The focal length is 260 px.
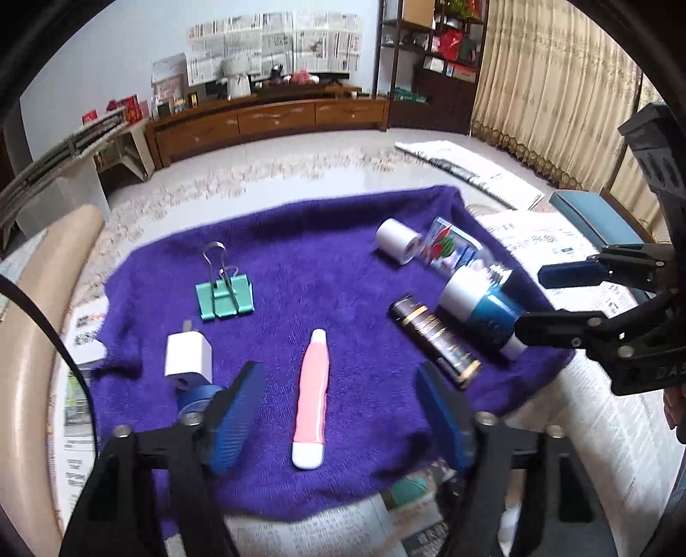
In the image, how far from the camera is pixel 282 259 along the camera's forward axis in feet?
0.74

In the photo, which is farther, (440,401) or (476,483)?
(440,401)

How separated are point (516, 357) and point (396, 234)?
13.5 cm

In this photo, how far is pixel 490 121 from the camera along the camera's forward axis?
6.087 ft

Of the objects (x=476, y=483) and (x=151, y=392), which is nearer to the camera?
(x=476, y=483)

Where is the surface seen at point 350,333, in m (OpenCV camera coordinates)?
(0.008, 0.024, 0.180)

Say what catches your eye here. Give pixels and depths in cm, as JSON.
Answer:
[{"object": "purple towel", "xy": [309, 266], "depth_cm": 22.0}]

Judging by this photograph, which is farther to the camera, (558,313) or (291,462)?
(291,462)

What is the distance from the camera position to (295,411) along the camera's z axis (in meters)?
0.15

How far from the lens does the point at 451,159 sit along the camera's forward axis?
0.43 metres

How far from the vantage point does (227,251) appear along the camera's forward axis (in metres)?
0.22

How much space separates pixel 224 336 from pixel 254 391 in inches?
3.57

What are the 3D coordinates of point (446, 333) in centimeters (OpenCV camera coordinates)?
(7.5, 2.5, 17.1)

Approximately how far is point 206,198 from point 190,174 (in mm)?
1416

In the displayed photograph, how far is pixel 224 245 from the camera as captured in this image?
8.44 inches

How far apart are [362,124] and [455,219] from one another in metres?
2.03

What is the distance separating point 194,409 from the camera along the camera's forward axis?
4.90 inches

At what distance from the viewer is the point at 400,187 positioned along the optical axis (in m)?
0.33
